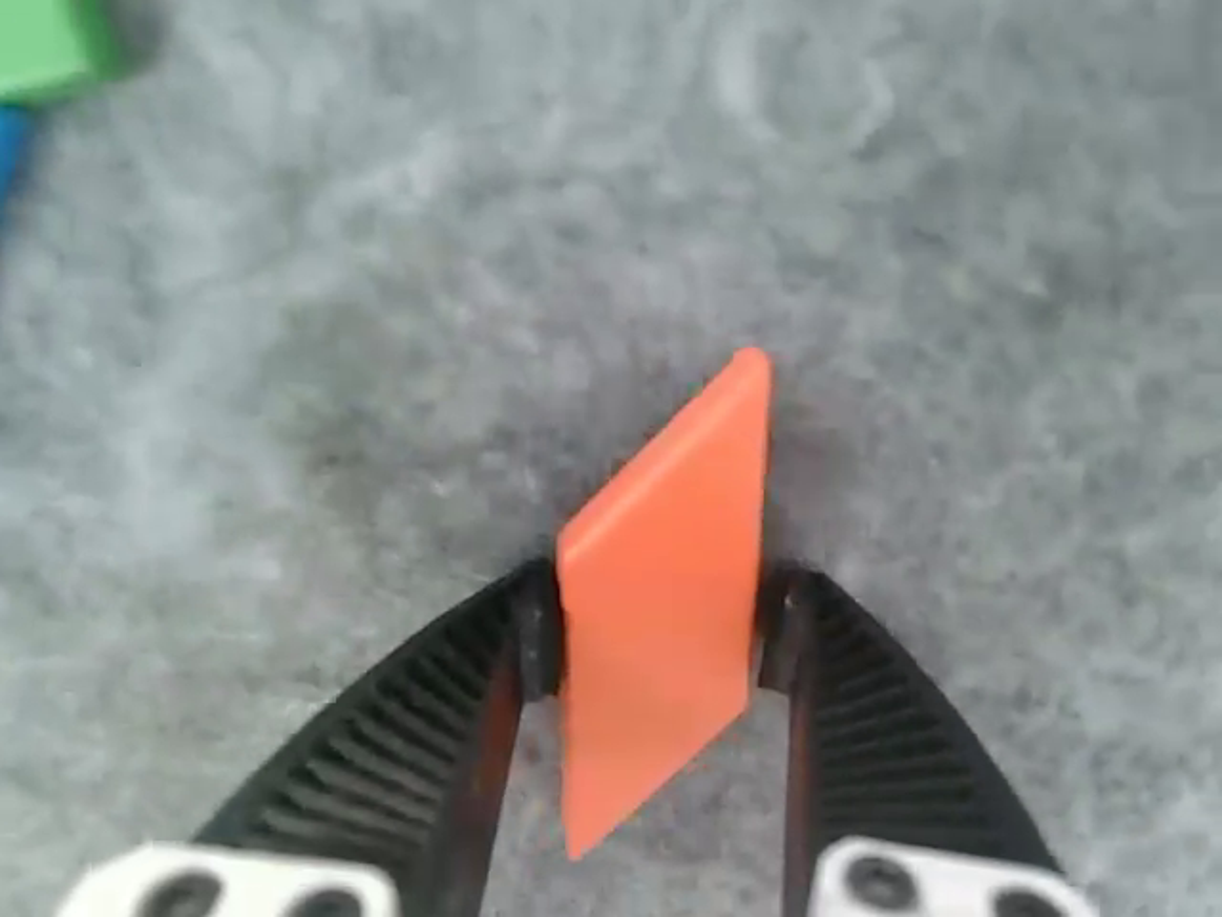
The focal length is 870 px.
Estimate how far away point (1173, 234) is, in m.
0.111
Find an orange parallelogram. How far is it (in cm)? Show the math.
Pixel: (665, 574)
Endpoints: (561, 595), (755, 609)
Size in pixels = √((755 − 561)² + (609 − 595)²) = 195 px
True size ≈ 2.6 cm
Depth = focal length × true size / size in pixels = 870 × 2.6 / 195 = 11.6 cm
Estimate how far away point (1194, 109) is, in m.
0.106
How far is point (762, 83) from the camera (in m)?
0.101
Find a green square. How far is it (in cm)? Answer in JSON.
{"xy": [48, 48], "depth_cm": 8.8}
